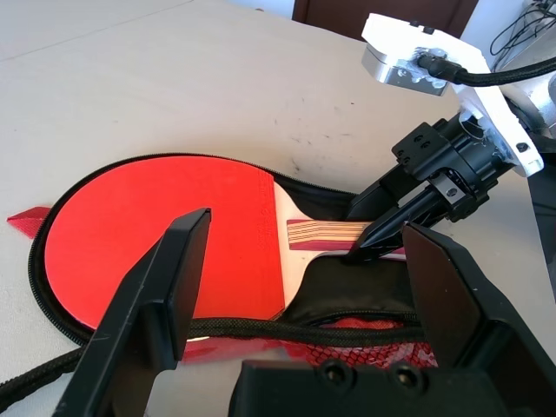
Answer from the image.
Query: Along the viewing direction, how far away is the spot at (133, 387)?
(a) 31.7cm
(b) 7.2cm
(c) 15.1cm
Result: b
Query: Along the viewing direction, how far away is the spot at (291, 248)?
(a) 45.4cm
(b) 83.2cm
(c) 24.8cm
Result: c
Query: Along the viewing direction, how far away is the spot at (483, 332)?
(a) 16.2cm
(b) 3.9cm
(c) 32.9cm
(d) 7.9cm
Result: d
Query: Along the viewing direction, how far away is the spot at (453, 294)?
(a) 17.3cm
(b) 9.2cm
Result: b
